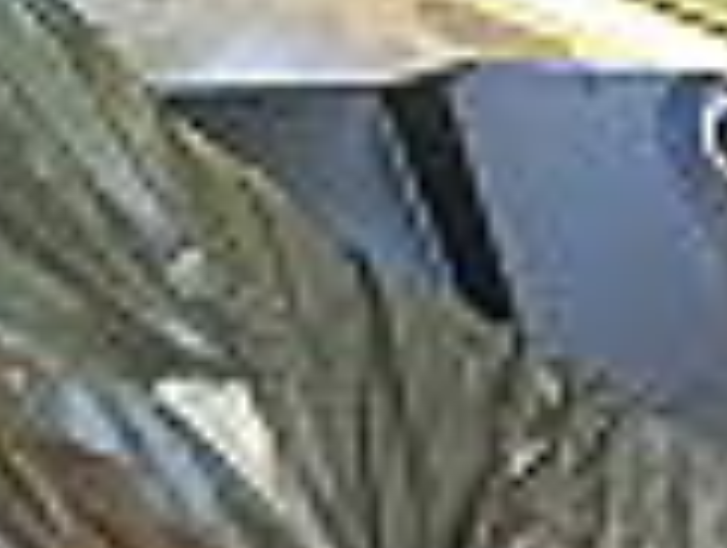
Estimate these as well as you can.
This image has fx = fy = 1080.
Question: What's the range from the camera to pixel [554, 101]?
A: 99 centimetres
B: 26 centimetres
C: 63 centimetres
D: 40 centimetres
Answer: C: 63 centimetres

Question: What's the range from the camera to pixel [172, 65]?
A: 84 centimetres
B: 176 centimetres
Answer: A: 84 centimetres

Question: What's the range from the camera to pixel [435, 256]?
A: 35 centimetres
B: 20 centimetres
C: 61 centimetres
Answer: C: 61 centimetres

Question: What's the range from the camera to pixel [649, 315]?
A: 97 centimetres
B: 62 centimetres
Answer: B: 62 centimetres

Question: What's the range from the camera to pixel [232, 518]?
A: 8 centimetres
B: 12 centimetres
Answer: B: 12 centimetres

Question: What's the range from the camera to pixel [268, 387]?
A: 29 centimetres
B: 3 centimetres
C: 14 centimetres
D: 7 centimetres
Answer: C: 14 centimetres

